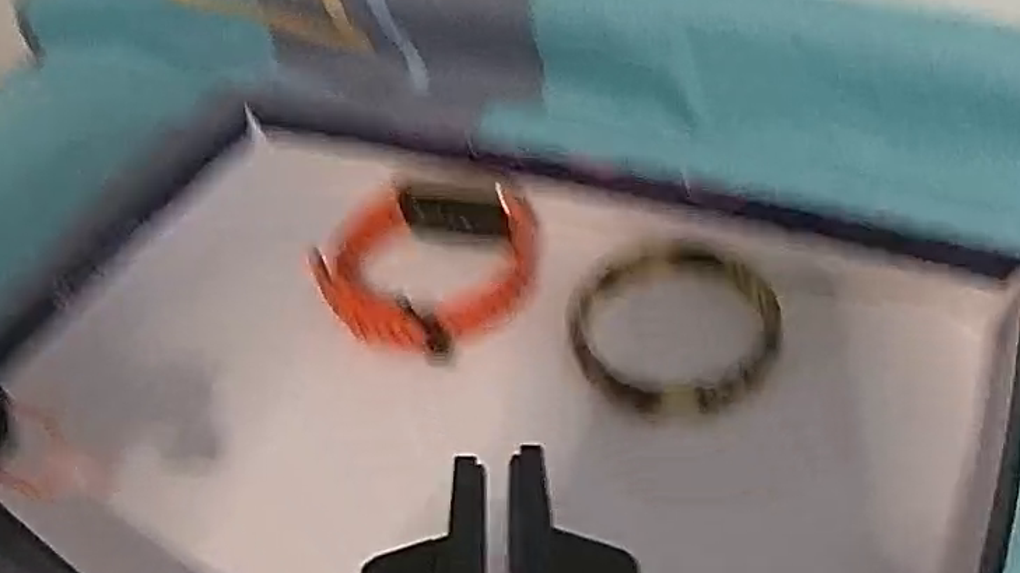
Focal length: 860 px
<question>To pick up the orange watch, how wide is it across? No need to be exact.</question>
<answer>Just about 70 mm.</answer>
